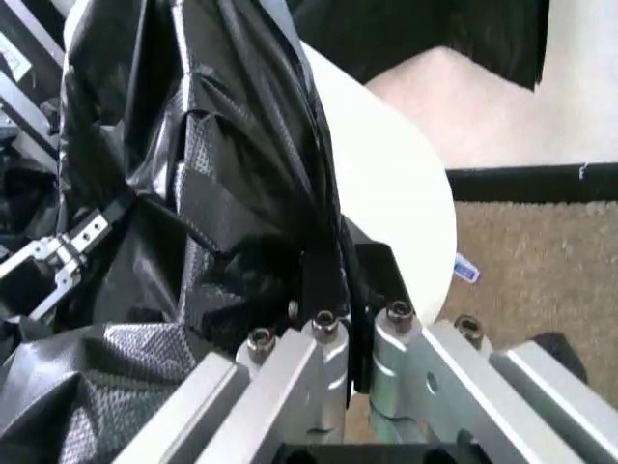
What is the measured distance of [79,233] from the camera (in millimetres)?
256

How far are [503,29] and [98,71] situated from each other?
338mm

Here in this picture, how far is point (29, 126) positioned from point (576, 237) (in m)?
1.248

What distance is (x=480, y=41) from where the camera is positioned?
1.039 ft

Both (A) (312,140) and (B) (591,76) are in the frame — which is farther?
(B) (591,76)

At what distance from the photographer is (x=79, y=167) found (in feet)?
0.835

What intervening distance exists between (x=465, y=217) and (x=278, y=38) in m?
0.470

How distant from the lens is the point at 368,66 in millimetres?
408

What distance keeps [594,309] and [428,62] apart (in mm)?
298

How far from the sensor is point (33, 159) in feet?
2.885

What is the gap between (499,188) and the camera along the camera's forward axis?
470mm

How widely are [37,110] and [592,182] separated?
125.2 cm

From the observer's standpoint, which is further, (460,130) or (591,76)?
(460,130)

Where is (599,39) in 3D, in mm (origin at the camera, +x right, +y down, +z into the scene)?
(283, -143, 300)

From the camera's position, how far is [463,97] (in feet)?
1.333

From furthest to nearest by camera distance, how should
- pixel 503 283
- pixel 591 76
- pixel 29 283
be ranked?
pixel 503 283
pixel 591 76
pixel 29 283

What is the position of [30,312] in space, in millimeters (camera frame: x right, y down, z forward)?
(-202, 42, 229)

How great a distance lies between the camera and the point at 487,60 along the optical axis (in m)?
0.321

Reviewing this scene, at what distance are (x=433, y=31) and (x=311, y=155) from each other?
0.324 m

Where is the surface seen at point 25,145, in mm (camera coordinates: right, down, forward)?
(-785, -192, 873)

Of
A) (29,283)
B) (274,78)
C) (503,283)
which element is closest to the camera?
(274,78)

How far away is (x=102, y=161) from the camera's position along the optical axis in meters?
0.260
